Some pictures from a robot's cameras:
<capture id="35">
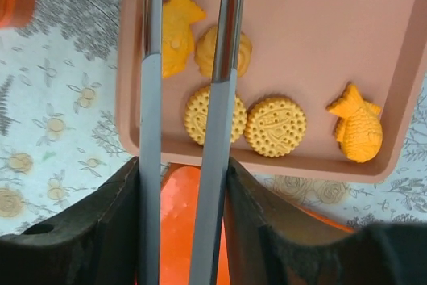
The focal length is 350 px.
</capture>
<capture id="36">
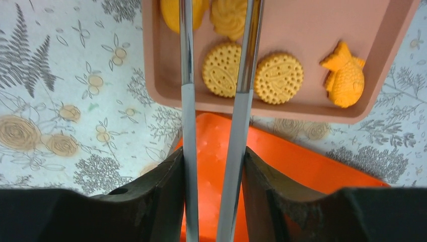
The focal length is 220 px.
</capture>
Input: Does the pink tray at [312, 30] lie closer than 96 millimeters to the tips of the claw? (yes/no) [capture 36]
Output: no
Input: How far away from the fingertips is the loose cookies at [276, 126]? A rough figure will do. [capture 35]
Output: 141 millimeters away.
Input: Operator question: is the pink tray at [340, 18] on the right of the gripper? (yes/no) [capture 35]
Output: yes
